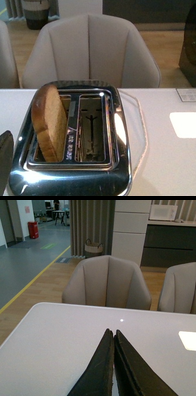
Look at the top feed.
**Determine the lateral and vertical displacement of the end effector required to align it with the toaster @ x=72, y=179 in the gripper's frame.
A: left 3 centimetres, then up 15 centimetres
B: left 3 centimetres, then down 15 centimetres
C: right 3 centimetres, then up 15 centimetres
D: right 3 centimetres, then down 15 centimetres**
B

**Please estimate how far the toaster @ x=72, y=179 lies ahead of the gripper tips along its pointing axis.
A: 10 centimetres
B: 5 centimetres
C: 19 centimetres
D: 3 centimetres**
A

